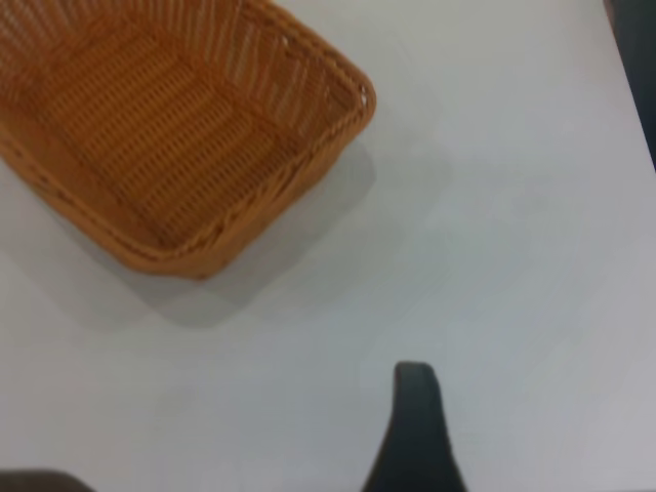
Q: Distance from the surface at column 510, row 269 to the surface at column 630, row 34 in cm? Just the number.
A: 27.9
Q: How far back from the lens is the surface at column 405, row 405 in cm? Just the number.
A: 10.6
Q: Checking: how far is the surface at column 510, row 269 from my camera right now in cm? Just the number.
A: 46.6
